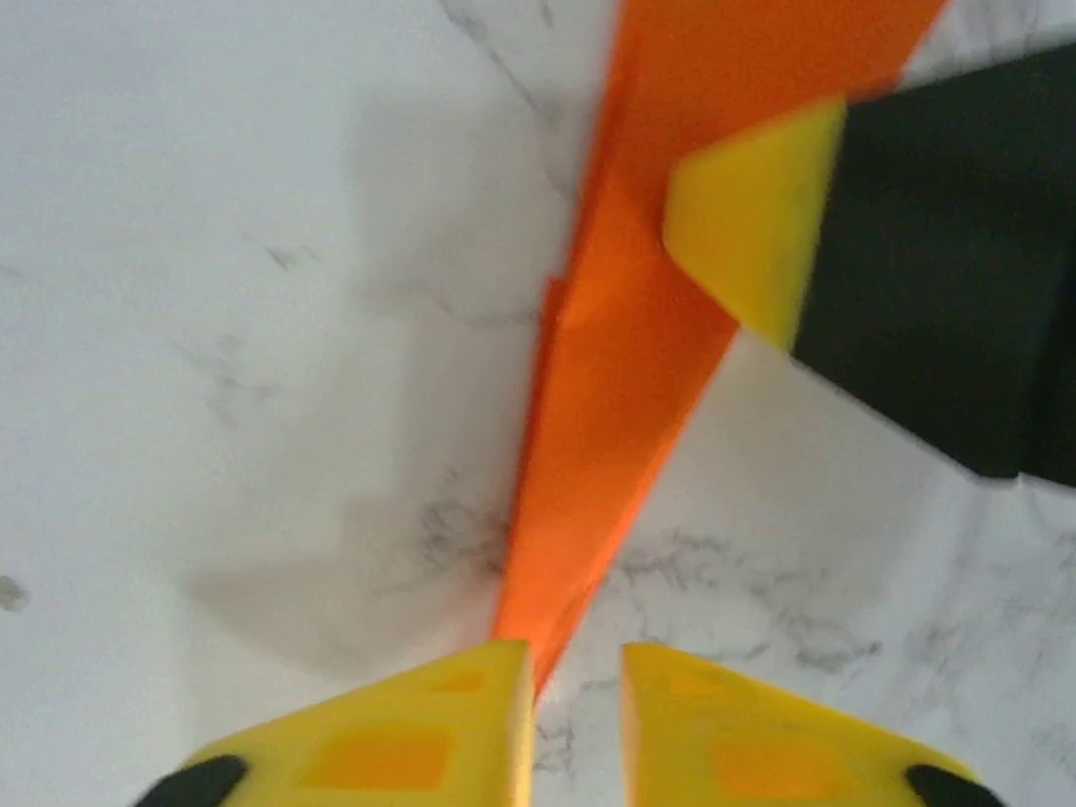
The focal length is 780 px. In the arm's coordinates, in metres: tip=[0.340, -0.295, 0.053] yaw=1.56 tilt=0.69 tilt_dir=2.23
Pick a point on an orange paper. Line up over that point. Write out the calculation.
Orange paper: pixel (724, 46)
Spot straight below the gripper: (444, 594)
Gap right in the picture: about 0.056 m
Gap up in the picture: about 0.098 m
Picture right, in the arm's axes = (cos(yaw), sin(yaw)) = (cos(1.56), sin(1.56)) = (0.011, 1.000)
Picture up, in the arm's axes = (-sin(yaw), cos(yaw)) = (-1.000, 0.011)
Move = gap right * picture right + gap up * picture up = 0.056 * (0.011, 1.000) + 0.098 * (-1.000, 0.011) = (-0.097, 0.057) m
New position = tip + move = (0.340, -0.295) + (-0.097, 0.057) = (0.243, -0.238) m
Distance to move = sqrt((-0.097)^2 + 0.057^2) = 0.113 m
Lined up before moving (within 0.02 m)? 0.113 >= 0.02, so no
